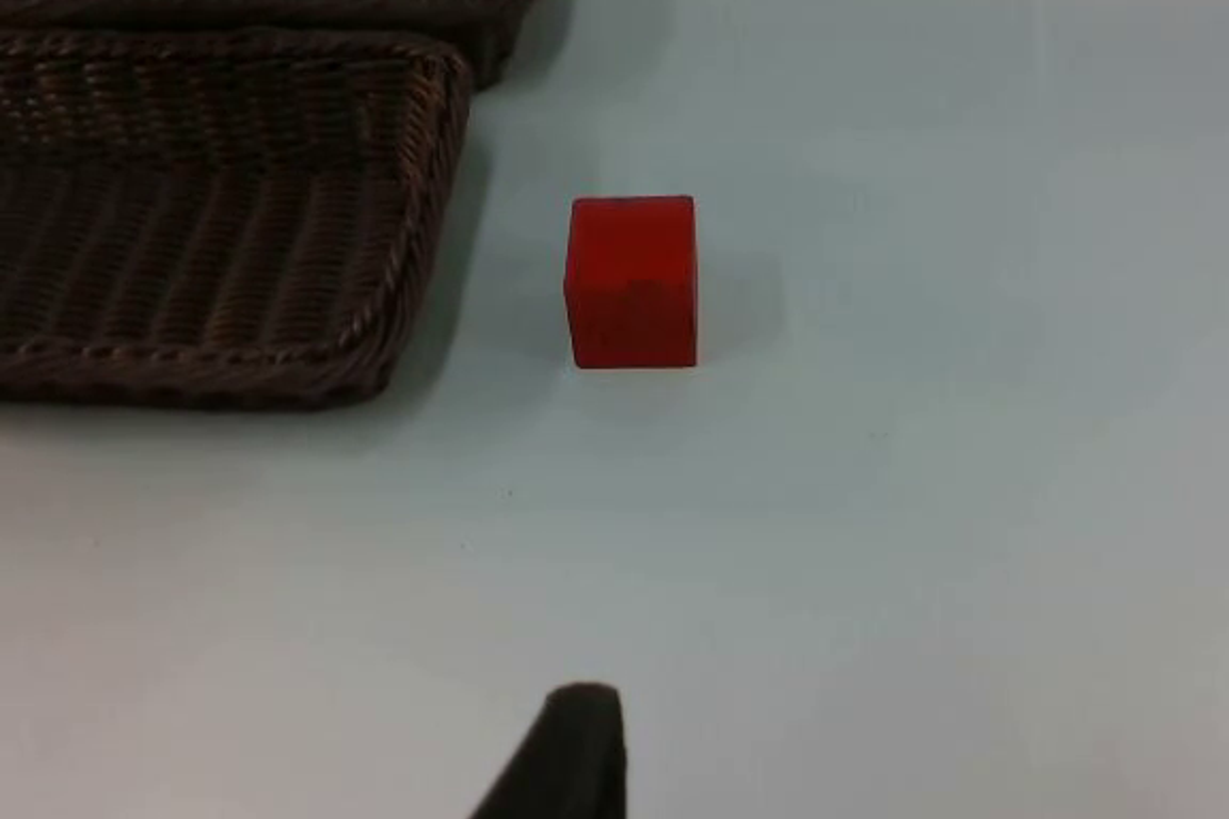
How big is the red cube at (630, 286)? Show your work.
Real size: about 6.6 cm
Opposite edges: (630, 199), (630, 367)
Size in the image = 367 - 199 = 168 px
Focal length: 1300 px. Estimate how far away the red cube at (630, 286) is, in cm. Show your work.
Distance = focal length * real size / size in the image = 1300 * 6.6 / 168 = 51.1 cm
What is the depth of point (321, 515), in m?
0.479
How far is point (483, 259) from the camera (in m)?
0.564
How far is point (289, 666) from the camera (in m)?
0.438
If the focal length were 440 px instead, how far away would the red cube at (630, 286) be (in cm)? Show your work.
Distance = focal length * real size / size in the image = 440 * 6.6 / 168 = 17.3 cm
